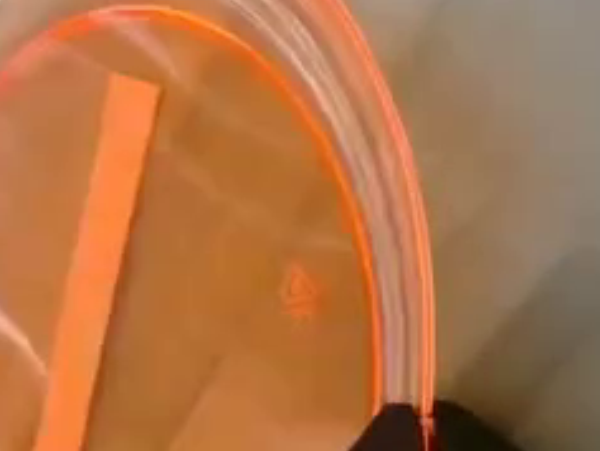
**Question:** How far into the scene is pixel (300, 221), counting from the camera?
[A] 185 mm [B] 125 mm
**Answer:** [B] 125 mm

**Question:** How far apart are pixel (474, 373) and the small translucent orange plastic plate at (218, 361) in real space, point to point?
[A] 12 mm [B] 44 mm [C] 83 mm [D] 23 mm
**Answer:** [B] 44 mm

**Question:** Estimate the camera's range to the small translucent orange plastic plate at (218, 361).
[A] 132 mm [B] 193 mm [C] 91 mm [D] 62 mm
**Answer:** [A] 132 mm

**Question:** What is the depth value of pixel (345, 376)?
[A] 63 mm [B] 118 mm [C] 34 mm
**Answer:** [B] 118 mm

